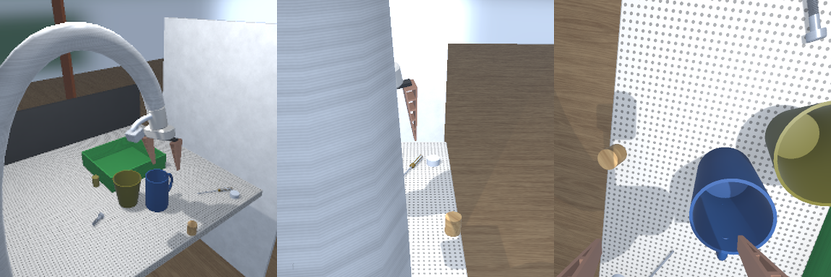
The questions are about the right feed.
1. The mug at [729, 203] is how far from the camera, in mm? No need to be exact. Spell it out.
two hundred eighty-nine millimetres
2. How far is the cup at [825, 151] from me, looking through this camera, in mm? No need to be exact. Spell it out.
two hundred sixty-four millimetres
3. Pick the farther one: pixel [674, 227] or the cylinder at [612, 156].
pixel [674, 227]
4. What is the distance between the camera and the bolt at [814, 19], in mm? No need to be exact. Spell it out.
two hundred fifty millimetres
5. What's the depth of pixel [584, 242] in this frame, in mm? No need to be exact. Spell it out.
one thousand one hundred eighty-four millimetres
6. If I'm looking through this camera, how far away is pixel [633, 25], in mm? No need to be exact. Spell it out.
two hundred seventy-eight millimetres
